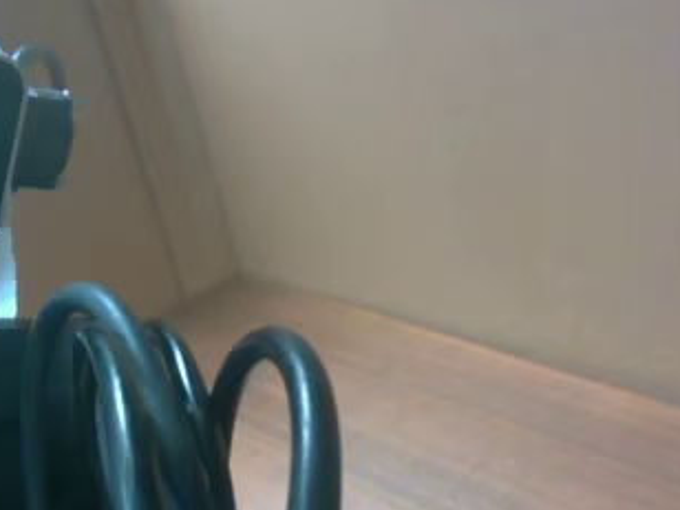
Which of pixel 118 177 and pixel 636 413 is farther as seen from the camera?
pixel 118 177

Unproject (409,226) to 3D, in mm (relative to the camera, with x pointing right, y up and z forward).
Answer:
(78, 33, 869)

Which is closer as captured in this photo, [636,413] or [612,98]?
[612,98]

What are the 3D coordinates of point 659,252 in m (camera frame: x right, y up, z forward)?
(0.270, 0.001, 0.668)

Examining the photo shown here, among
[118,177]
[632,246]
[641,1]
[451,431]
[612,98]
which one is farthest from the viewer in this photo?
[118,177]

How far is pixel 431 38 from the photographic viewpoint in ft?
2.407

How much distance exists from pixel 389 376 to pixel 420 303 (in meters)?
0.118

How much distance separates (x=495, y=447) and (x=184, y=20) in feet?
2.305

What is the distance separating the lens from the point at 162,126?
3.514ft

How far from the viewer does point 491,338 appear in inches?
33.57

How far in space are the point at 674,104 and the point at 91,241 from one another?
0.749 meters

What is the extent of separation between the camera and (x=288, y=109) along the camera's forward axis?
0.935 metres

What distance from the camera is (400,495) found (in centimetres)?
65.7

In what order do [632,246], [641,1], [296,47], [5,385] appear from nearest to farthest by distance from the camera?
[5,385], [641,1], [632,246], [296,47]

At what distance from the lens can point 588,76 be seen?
2.104ft

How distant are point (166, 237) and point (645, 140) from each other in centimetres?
69.9

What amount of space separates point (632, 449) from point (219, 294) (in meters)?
0.658

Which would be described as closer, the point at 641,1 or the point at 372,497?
the point at 641,1

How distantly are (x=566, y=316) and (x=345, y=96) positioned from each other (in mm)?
342

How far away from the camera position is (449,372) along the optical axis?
0.825 metres

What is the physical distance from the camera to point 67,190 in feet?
3.216

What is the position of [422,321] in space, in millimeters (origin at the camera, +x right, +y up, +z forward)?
(100, -84, 925)

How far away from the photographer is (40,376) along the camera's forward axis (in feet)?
0.472
